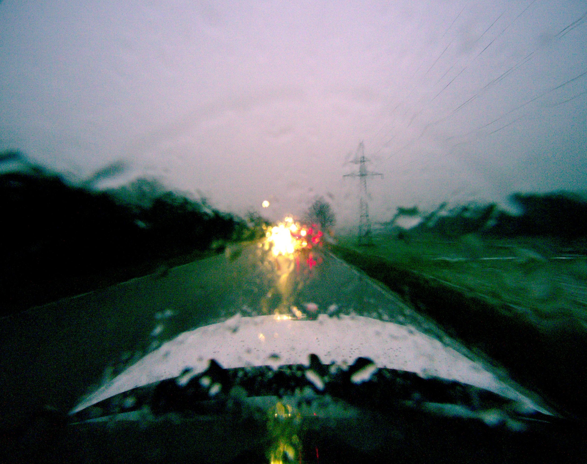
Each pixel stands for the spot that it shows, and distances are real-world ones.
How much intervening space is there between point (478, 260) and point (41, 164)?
44.3 meters

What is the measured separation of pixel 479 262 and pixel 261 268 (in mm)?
33291

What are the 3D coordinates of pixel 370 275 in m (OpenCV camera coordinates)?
(2.51, 1.51, 7.57)

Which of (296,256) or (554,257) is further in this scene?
(554,257)

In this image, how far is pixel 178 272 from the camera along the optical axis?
871 cm

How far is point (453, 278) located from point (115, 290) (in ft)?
80.9

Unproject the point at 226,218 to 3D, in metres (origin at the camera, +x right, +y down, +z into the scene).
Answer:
(-10.12, -1.71, 31.12)

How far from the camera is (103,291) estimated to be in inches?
242

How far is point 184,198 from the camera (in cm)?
2151

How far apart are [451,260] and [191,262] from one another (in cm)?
3542

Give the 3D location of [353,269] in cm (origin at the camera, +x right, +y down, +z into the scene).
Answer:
(225, 153, 878)

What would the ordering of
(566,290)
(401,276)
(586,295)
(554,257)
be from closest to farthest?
(401,276) < (586,295) < (566,290) < (554,257)

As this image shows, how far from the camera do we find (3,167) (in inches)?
339

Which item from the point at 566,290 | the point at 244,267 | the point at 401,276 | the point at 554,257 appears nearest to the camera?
the point at 401,276

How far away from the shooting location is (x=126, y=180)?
594 inches

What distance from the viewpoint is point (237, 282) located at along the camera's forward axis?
6.95m

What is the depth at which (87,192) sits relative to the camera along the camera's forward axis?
35.5 ft

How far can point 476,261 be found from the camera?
1250 inches

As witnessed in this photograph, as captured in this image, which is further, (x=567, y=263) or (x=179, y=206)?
(x=567, y=263)

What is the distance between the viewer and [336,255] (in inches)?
556

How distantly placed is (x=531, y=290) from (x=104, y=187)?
30.1m

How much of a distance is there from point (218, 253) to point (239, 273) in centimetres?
909

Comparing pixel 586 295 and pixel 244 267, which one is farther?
pixel 586 295
